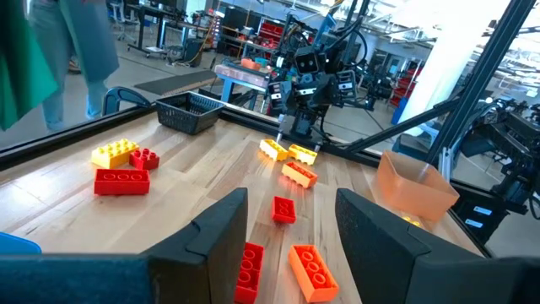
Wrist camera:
Can you tell me which way the gripper should slide sideways to avoid the orange block @ (319,287)?

left

Which way in the image, up or down, should the robot move the orange block @ (319,287) to put it at the small red block @ (283,215)?

up

If the gripper moves 6.9cm straight forward, do its fingertips overshoot the position level with the orange block @ (319,287)?

No

